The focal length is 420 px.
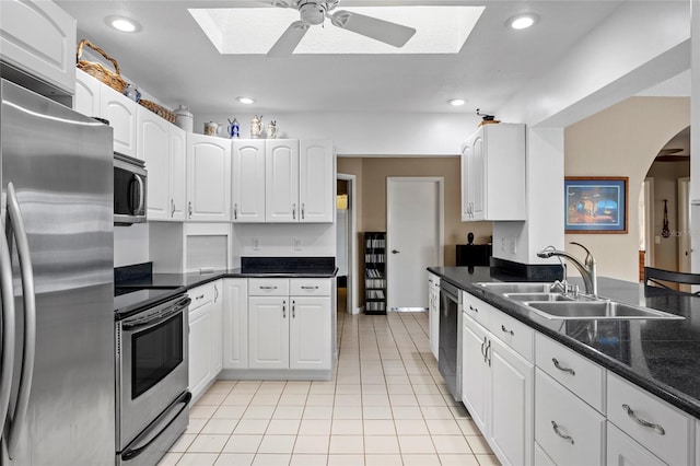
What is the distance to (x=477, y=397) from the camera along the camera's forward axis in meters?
2.52

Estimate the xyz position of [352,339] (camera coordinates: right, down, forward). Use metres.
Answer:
(0.03, 1.25, 4.92)

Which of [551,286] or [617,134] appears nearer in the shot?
[551,286]

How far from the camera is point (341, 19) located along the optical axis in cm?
193

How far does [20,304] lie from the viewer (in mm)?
1224

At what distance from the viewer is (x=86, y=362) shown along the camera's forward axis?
1.56m

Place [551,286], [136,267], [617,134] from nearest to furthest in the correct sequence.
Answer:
[551,286], [136,267], [617,134]

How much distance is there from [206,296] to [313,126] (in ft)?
6.68

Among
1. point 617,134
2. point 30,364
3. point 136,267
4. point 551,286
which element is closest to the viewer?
point 30,364

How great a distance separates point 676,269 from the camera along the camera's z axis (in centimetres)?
667

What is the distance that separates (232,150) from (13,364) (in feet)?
9.86

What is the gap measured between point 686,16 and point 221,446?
314 centimetres

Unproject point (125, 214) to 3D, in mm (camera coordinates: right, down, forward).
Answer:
(-1234, -99, 2311)

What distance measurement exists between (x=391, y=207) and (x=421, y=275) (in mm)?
1175

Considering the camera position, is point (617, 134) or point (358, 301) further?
point (358, 301)

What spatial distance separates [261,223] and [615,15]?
3.20 meters

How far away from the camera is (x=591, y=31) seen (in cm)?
247

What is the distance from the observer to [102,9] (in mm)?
2279

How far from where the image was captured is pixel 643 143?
391 cm

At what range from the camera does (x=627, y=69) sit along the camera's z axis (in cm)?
217

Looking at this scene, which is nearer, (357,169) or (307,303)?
(307,303)

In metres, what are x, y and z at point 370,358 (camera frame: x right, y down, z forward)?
(0.20, 1.25, 4.19)

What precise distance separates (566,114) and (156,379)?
310cm
